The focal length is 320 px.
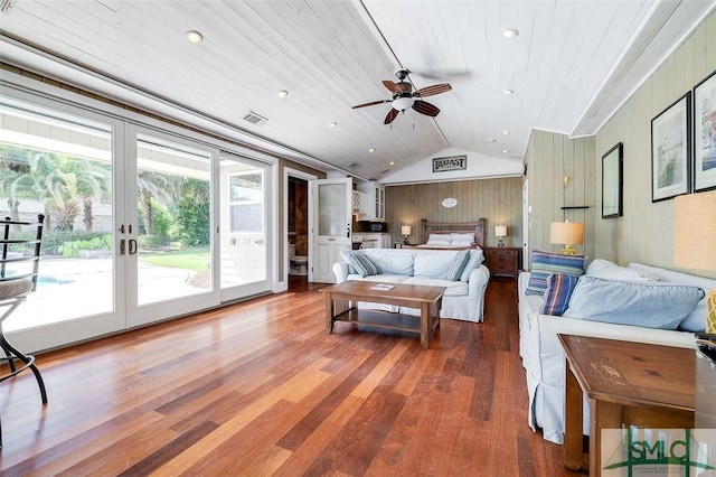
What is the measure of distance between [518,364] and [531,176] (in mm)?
3345

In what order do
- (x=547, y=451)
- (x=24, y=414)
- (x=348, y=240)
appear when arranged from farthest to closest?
1. (x=348, y=240)
2. (x=24, y=414)
3. (x=547, y=451)

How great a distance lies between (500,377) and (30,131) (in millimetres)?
4287

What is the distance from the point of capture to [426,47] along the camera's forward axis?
3.05 meters

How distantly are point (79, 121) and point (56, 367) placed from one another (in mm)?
2182

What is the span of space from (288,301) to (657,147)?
14.6 feet

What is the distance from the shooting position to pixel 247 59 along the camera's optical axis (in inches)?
118

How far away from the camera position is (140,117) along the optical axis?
3.42 meters

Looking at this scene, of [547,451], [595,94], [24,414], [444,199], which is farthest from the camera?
[444,199]

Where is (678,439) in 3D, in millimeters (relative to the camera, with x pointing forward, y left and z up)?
(999, -999, -626)

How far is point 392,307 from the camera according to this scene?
3.96 metres

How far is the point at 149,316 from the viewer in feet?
11.7

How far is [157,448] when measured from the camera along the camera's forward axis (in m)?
1.56

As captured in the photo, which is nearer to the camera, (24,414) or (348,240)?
(24,414)

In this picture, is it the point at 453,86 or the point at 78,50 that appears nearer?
the point at 78,50

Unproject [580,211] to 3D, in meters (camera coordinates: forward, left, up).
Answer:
(4.50, -3.12, 0.38)

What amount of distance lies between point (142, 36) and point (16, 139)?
4.52 feet

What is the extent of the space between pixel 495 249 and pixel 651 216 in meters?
4.90

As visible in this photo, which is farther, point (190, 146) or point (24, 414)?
point (190, 146)

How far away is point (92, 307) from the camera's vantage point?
314cm

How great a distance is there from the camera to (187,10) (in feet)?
7.57

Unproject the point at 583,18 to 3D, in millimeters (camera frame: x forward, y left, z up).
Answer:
(2182, -1535, 1497)

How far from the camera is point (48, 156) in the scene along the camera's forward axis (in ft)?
9.35
